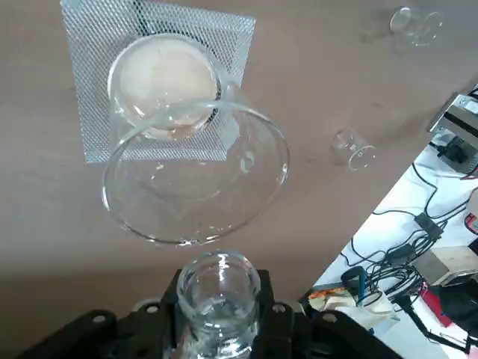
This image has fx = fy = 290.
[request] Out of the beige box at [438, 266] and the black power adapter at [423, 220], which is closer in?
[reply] The black power adapter.
